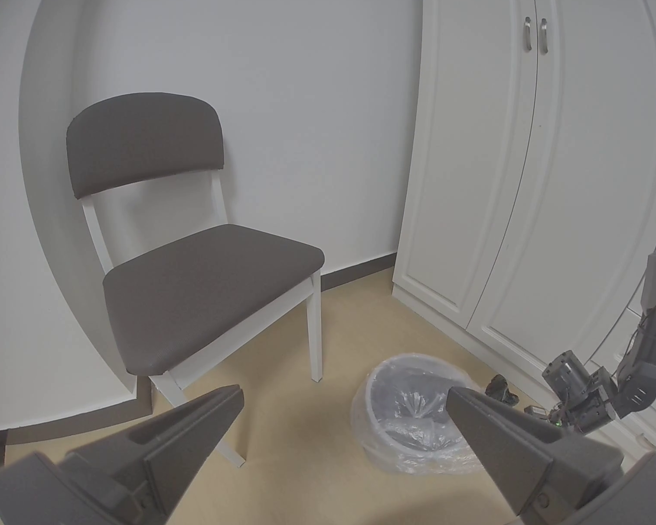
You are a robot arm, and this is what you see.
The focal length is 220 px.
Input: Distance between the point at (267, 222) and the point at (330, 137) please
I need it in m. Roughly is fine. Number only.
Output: 0.39
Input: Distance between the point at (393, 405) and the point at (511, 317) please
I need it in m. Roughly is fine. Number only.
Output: 0.48
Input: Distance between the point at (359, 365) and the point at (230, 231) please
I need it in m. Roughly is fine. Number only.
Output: 0.58
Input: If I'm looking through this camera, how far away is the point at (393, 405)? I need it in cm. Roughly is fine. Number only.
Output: 43
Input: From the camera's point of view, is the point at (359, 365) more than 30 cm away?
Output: yes
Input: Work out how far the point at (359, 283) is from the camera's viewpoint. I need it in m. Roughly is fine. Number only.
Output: 1.15
